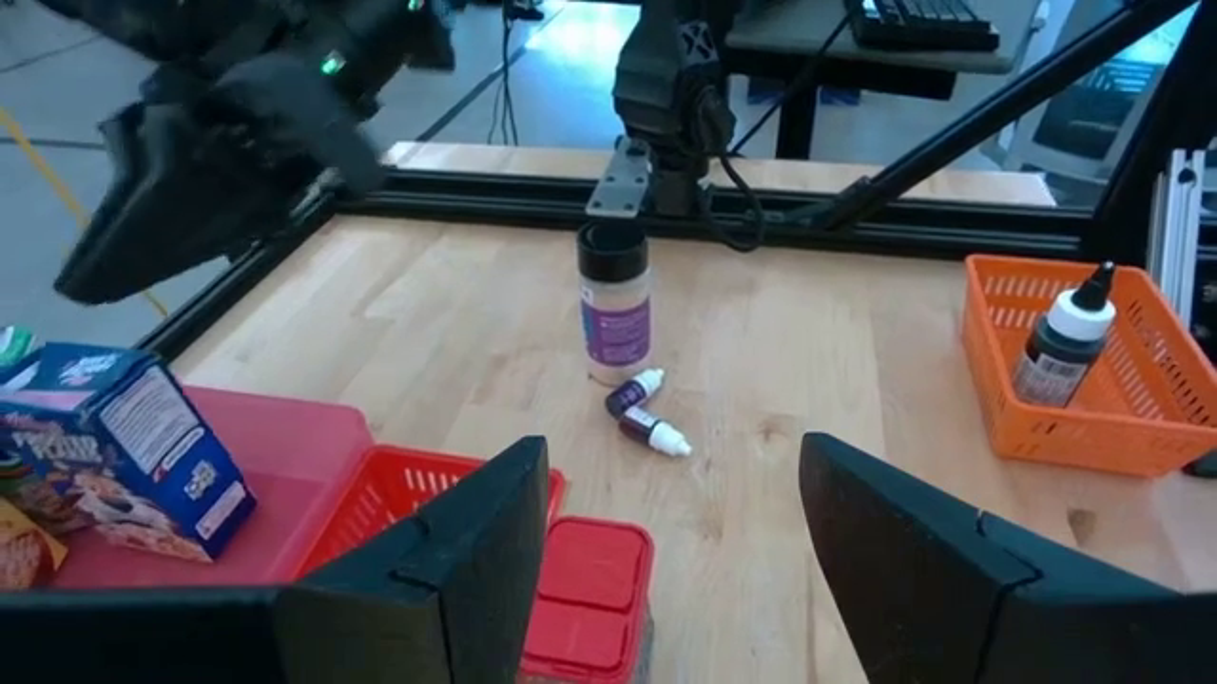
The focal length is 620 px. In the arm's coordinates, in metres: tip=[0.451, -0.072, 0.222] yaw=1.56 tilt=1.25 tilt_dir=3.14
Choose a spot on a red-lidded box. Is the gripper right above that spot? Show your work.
Red-lidded box: at (592, 589)
Going straight down, the gripper lands: below the picture
Offset right in the picture ≈ -0.022 m
Offset up in the picture ≈ 0.057 m
Picture right, in the arm's axes = (cos(yaw), sin(yaw)) = (cos(1.56), sin(1.56)) = (0.011, 1.000)
Picture up, in the arm's axes = (-sin(yaw), cos(yaw)) = (-1.000, 0.011)
Move = offset right * picture right + offset up * picture up = -0.022 * (0.011, 1.000) + 0.057 * (-1.000, 0.011) = (-0.057, -0.021) m
Goal = tip + move = (0.451, -0.072) + (-0.057, -0.021) = (0.394, -0.093) m
Distance to move = sqrt((-0.057)^2 + (-0.021)^2) = 0.061 m
Lined up (within 0.02 m)? 0.061 >= 0.02, so no
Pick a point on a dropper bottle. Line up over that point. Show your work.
Dropper bottle: at (1065, 342)
Going straight down, the gripper lands: below the picture
Offset right in the picture ≈ 0.235 m
Offset up in the picture ≈ 0.191 m
Picture right, in the arm's axes = (cos(yaw), sin(yaw)) = (cos(1.56), sin(1.56)) = (0.011, 1.000)
Picture up, in the arm's axes = (-sin(yaw), cos(yaw)) = (-1.000, 0.011)
Move = offset right * picture right + offset up * picture up = 0.235 * (0.011, 1.000) + 0.191 * (-1.000, 0.011) = (-0.188, 0.237) m
Goal = tip + move = (0.451, -0.072) + (-0.188, 0.237) = (0.263, 0.165) m
Distance to move = sqrt((-0.188)^2 + 0.237^2) = 0.303 m
Already lined up (within 0.02 m)? 0.303 >= 0.02, so no
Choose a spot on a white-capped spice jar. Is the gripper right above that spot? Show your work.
White-capped spice jar: at (617, 303)
Going straight down, the gripper lands: below the picture
Offset right in the picture ≈ -0.012 m
Offset up in the picture ≈ 0.250 m
Picture right, in the arm's axes = (cos(yaw), sin(yaw)) = (cos(1.56), sin(1.56)) = (0.011, 1.000)
Picture up, in the arm's axes = (-sin(yaw), cos(yaw)) = (-1.000, 0.011)
Move = offset right * picture right + offset up * picture up = -0.012 * (0.011, 1.000) + 0.250 * (-1.000, 0.011) = (-0.250, -0.009) m
Goal = tip + move = (0.451, -0.072) + (-0.250, -0.009) = (0.201, -0.081) m
Distance to move = sqrt((-0.250)^2 + (-0.009)^2) = 0.250 m
Lined up (within 0.02 m)? 0.250 >= 0.02, so no
